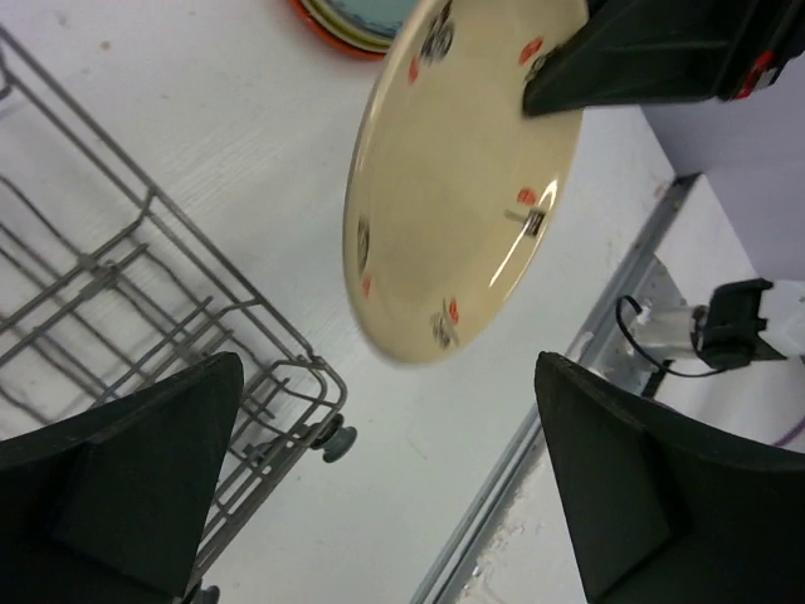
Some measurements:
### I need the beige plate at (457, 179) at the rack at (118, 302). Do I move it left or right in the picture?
Left

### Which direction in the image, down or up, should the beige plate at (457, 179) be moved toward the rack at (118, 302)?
Down

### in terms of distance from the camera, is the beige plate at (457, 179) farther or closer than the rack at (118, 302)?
Closer

